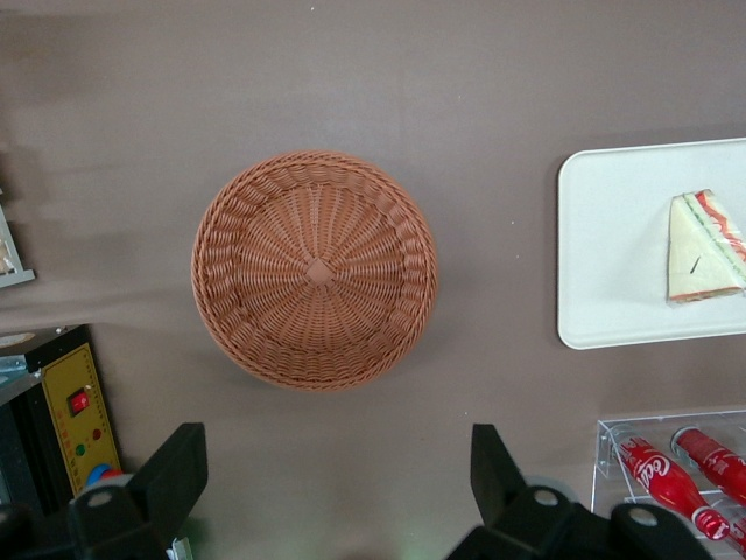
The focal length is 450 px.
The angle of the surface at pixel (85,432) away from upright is 1°.
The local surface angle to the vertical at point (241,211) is 37°.
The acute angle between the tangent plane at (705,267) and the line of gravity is 2°.
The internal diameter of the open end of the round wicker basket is 27.3 centimeters.
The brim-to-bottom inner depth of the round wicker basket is 4.7 centimeters.
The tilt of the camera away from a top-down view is 11°.
